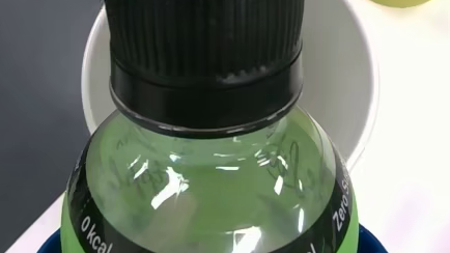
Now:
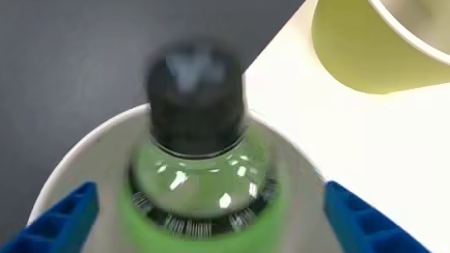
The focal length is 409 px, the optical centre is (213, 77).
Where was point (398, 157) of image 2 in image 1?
[414, 67]
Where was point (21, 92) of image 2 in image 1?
[47, 41]
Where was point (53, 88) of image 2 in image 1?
[78, 38]
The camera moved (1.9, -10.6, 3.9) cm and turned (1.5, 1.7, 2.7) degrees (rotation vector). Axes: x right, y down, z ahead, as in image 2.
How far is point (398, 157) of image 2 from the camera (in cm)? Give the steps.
Match in image 1: (414, 67)
Lens distortion: small
With the camera's turn undone = (414, 67) rotated by (-1.5, -1.7, -2.7) degrees = (399, 69)
Shift in y = 69 − 157 = -88 px
Pixels from centre = 69 − 77 = -8 px
Depth = (focal length × move down − pixels from centre × move ahead) ÷ shift = (409 × (-10.6) − (-8) × 3.9) ÷ (-88) = (-4335.4 − (-31.2)) ÷ (-88) = -4304.2 ÷ (-88) = 48.9 cm
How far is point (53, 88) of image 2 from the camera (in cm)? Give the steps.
Match in image 1: (78, 38)
Lens distortion: small
With the camera's turn undone = (78, 38) rotated by (-1.5, -1.7, -2.7) degrees = (63, 55)
Shift in y = 55 − 88 = -33 px
Pixels from centre = 55 − 77 = -22 px
Depth = (focal length × move down − pixels from centre × move ahead) ÷ shift = (409 × (-10.6) − (-22) × 3.9) ÷ (-33) = (-4335.4 − (-85.8)) ÷ (-33) = -4249.6 ÷ (-33) = 128.8 cm
